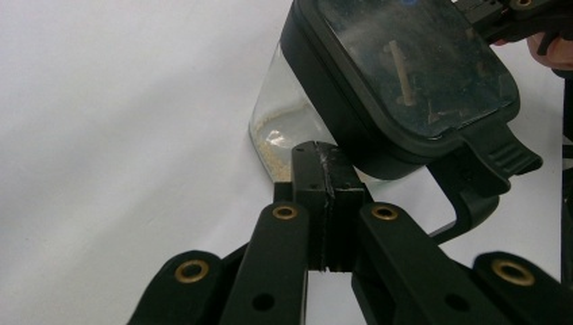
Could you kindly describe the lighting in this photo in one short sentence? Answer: The lighting is fairly even, with soft, faint shadows on the pale surface.
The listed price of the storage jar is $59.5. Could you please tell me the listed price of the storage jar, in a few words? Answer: $59.5
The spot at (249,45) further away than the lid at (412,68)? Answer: Yes
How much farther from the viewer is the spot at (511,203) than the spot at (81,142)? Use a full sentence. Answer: The depth of the spot at (511,203) exceeds that of the spot at (81,142) by 7.2 cm.
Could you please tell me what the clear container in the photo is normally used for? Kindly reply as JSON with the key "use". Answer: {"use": "storing and keeping dry contents such as grains or seasonings"}
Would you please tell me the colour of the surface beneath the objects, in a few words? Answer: White or pale grey.
